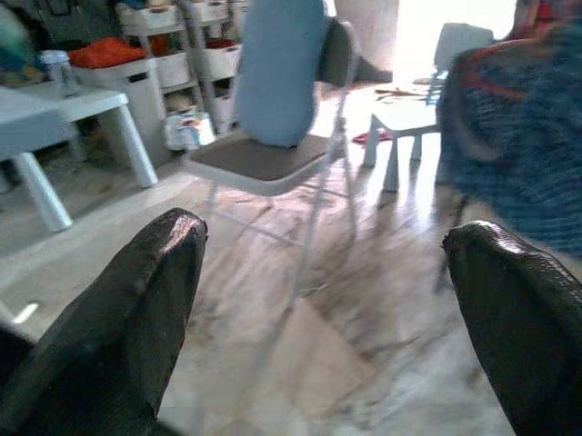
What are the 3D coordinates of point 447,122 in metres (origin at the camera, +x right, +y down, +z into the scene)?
(0.249, -0.151, 0.572)

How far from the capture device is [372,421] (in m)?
0.797

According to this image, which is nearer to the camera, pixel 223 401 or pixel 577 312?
pixel 577 312

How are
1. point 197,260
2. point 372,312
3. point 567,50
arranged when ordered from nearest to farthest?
point 197,260
point 567,50
point 372,312

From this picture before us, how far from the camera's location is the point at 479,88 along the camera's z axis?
0.517 m

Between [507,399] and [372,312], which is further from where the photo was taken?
[372,312]

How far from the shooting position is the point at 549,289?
2.61 inches

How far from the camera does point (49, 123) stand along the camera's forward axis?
1.481 ft

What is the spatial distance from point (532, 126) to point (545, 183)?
0.233 ft

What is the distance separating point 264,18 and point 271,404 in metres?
0.973

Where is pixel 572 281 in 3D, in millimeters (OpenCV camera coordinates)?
(52, 12, 68)

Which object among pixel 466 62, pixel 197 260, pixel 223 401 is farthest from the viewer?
pixel 223 401

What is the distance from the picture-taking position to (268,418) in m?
0.815

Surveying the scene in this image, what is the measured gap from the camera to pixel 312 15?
0.912 meters

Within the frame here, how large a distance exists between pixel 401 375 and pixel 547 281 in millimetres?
900

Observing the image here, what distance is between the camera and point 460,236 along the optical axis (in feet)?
0.313

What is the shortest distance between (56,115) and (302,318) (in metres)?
0.759

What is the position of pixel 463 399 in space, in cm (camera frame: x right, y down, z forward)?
(38.7, 40.1, 81.5)

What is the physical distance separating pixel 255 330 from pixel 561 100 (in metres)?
0.829

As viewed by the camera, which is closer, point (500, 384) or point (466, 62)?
point (500, 384)

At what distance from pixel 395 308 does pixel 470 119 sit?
622mm

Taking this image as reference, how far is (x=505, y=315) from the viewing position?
7.6 cm

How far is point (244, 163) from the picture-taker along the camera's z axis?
95.8 cm
